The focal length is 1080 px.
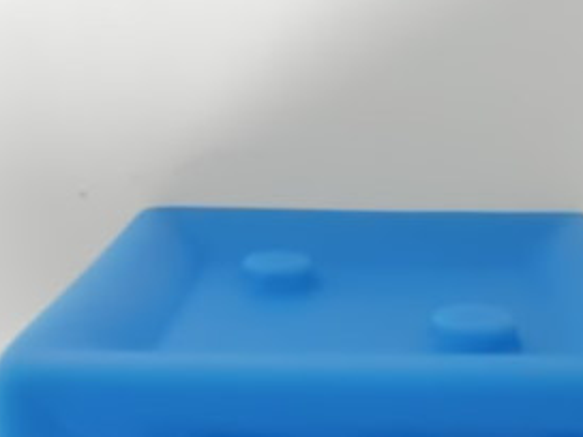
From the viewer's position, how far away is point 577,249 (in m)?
0.11

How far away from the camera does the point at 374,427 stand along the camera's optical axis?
0.262 ft

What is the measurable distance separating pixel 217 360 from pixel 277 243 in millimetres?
36

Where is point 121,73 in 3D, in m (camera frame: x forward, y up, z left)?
(0.127, 0.016, 0.019)

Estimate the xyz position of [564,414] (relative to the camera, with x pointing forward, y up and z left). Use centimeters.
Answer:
(7.8, -1.4, -2.0)

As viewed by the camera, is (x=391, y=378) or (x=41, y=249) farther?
(x=41, y=249)

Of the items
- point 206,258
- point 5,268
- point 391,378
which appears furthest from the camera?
point 5,268

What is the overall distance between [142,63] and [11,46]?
0.01m

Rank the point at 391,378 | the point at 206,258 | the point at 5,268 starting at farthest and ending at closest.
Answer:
the point at 5,268
the point at 206,258
the point at 391,378

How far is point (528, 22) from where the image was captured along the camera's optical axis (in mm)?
121

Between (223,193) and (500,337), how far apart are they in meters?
0.05

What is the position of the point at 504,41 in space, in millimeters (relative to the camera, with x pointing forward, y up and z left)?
(121, 20, -24)

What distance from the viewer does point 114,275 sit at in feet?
0.34

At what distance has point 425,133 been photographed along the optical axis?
0.12 m

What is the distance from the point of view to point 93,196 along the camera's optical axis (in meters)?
0.13

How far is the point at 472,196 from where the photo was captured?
125 millimetres

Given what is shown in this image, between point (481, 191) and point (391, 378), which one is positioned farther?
point (481, 191)

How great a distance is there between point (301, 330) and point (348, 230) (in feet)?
0.10

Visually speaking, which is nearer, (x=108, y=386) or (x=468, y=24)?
(x=108, y=386)

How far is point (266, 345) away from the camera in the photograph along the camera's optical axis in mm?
87

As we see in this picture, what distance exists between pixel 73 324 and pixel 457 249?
4.3 centimetres

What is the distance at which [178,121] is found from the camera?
12.7 cm
